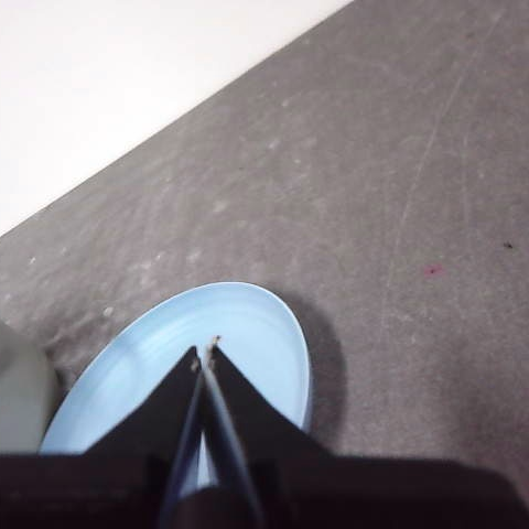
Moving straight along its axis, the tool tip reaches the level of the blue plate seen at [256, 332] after 6 inches.
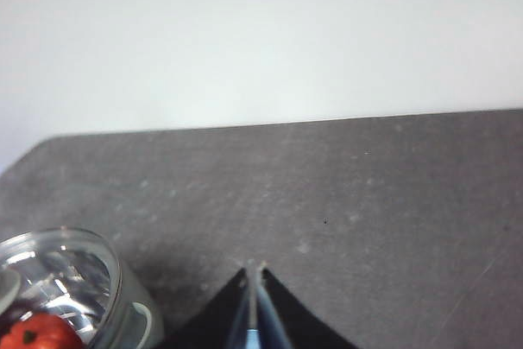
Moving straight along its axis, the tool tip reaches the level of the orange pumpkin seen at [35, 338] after 8 inches.
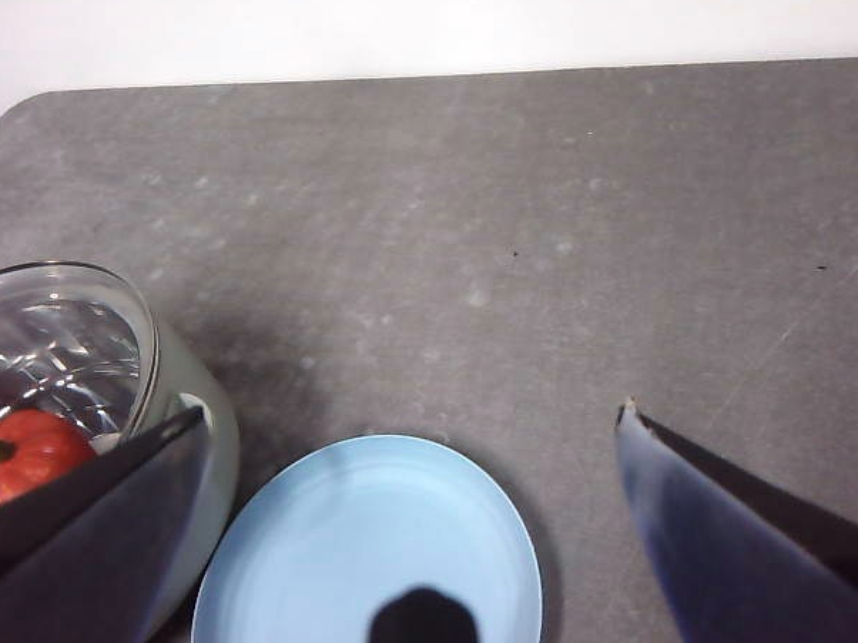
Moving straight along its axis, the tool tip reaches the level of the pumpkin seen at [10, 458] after 8 inches.
